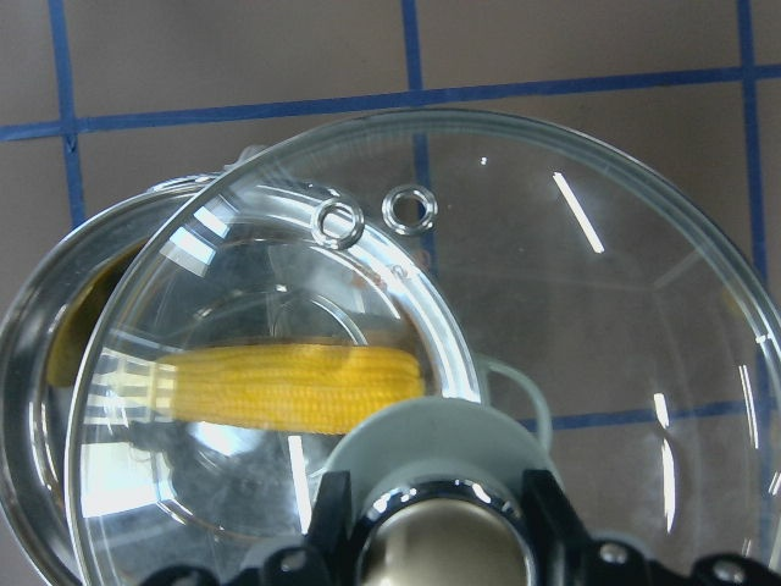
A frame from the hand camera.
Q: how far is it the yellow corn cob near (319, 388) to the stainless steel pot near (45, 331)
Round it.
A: 7 inches.
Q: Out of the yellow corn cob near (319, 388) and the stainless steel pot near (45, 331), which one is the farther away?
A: The stainless steel pot.
